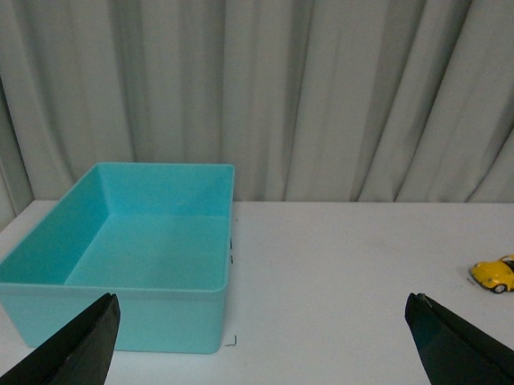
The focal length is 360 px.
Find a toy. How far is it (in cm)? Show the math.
Position in the image: (494, 276)
Edges: (491, 262), (498, 293)
Apparent size = sqrt((498 - 491)^2 + (293 - 262)^2) = 32 px
Actual size ≈ 4.3 cm
Depth = focal length * actual size / apparent size = 360 * 4.3 / 32 = 48.4 cm
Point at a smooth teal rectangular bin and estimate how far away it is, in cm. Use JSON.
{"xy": [139, 231], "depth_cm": 60.4}
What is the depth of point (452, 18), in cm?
52.7
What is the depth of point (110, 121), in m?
0.587
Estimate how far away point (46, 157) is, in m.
0.628
